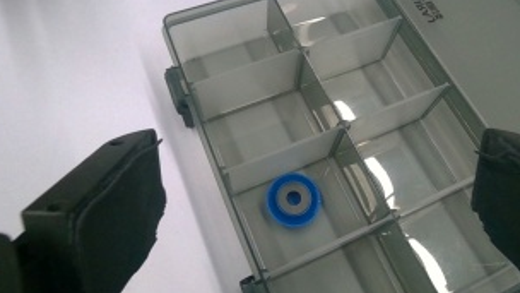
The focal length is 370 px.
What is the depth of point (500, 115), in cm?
22.6
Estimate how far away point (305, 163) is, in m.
0.21
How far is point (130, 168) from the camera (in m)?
0.08
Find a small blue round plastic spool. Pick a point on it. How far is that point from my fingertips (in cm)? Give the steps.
Where the fingertips would meet: pixel (312, 151), depth ≈ 11.2 cm
Small blue round plastic spool: pixel (293, 194), depth ≈ 20.0 cm
Ahead = object depth - fingertip depth = 20.0 - 11.2 = 8.8 cm
Right of the fingertips ≈ -0.3 cm
Down from the fingertips ≈ 2.9 cm
Total distance = √(ahead² + right² + down²) = √(8.8² + (-0.3)² + 2.9²) = 9.3 cm
